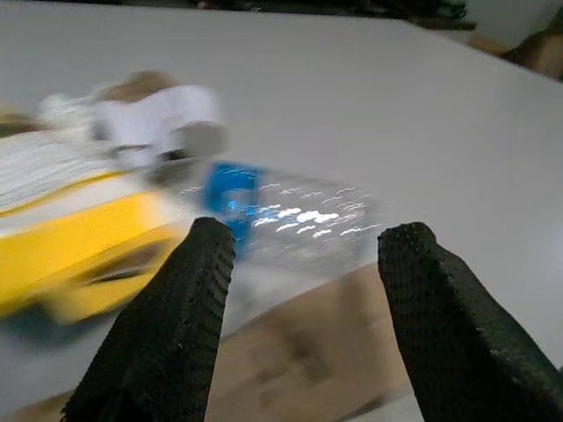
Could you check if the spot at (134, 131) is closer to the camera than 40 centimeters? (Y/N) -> Y.
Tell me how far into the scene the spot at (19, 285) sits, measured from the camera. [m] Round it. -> ~0.10 meters.
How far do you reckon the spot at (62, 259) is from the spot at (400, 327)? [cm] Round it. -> ~10 centimeters.
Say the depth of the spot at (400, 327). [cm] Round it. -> ~9 centimeters.
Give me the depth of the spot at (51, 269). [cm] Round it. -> ~11 centimeters.
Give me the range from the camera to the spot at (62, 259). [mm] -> ~110 millimeters.
